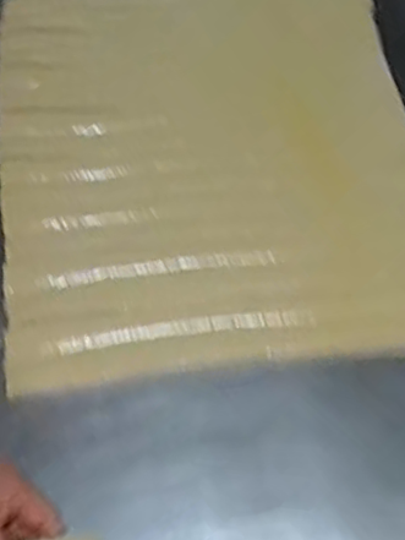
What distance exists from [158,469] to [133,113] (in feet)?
1.009

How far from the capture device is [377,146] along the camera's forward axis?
67.1cm

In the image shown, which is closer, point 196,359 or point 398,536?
point 398,536

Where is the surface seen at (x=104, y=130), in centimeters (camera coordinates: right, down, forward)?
(-8.6, -12.2, 66.4)

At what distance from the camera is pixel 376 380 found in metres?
0.559

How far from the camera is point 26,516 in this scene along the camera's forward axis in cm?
45.9

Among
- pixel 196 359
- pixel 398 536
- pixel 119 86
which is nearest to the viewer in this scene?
pixel 398 536

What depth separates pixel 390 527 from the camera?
52.0 cm

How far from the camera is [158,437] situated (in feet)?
1.812

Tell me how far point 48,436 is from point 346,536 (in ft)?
0.683

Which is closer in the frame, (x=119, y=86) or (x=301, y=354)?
(x=301, y=354)

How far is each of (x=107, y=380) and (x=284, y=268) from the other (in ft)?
0.528

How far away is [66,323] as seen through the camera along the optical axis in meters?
0.569

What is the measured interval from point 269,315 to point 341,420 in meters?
0.091

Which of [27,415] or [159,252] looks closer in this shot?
[27,415]

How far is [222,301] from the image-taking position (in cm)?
58.7

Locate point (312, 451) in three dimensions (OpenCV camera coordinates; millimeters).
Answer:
(74, 121, 542)

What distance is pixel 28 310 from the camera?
57.5cm

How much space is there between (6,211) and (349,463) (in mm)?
324

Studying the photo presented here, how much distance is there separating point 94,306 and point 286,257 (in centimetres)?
15.5

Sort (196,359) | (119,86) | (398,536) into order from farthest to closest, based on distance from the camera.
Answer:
(119,86)
(196,359)
(398,536)

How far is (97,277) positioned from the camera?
588mm

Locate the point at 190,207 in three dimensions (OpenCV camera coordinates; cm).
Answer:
(-1.0, -5.1, 62.8)
